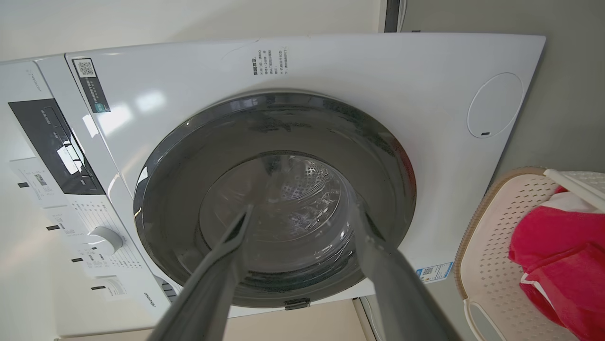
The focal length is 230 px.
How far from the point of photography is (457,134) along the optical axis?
33.7cm

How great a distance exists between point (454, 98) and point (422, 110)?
0.154 ft

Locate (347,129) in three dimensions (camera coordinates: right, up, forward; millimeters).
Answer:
(52, 49, 271)

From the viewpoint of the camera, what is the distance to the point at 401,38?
0.259 m

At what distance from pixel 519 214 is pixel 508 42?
22.3 cm

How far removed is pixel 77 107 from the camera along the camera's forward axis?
257mm

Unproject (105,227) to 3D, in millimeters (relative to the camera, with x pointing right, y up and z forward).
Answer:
(-299, -85, 341)

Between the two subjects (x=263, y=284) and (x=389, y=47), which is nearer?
(x=389, y=47)

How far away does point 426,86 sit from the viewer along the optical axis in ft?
0.953

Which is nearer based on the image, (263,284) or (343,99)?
(343,99)

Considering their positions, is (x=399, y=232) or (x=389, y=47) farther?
(x=399, y=232)

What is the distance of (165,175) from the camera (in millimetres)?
274

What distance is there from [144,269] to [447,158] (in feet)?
1.730

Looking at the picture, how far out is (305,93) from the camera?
25.3 cm

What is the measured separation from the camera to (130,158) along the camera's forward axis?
29.1 cm

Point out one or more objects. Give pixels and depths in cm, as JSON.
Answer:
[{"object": "basket", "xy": [487, 246], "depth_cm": 32.6}]

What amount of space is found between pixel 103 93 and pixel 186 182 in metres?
0.135

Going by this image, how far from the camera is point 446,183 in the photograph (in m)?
0.382
